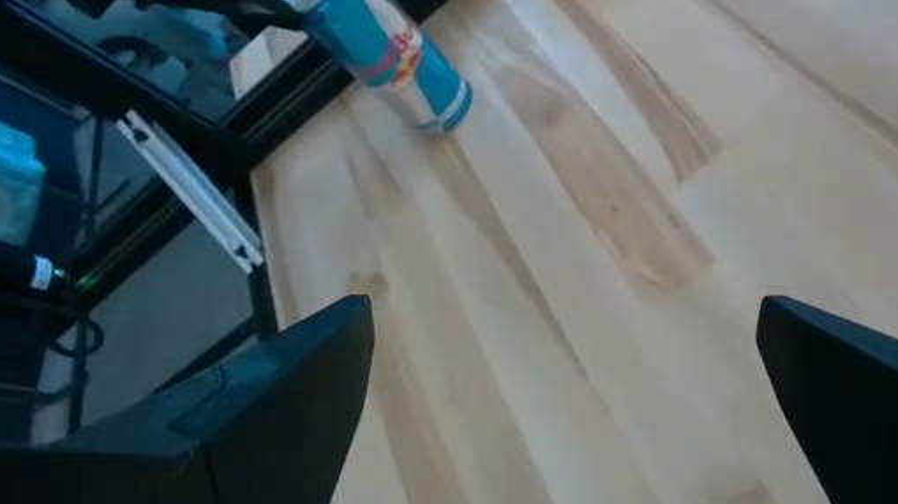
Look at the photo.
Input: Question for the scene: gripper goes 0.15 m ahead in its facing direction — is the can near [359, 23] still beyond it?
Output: yes
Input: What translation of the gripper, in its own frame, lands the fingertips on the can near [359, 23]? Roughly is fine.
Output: 0.11 m left, 0.05 m up and 0.26 m forward
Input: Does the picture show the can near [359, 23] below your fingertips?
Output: no
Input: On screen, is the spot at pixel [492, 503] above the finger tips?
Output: no
